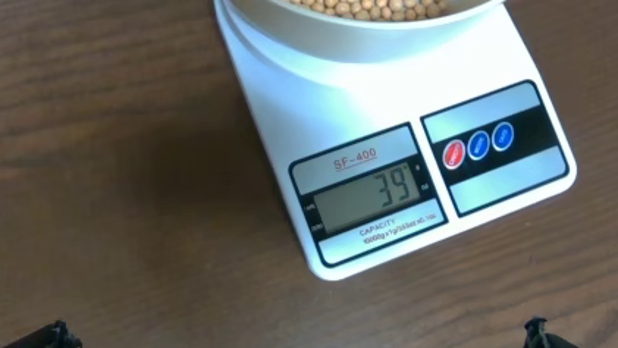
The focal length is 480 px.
estimated depth of pixel x=96, y=201 = 24.8 centimetres.
estimated depth of pixel x=190, y=229 = 24.7 centimetres.
estimated depth of pixel x=281, y=143 = 24.0 centimetres.
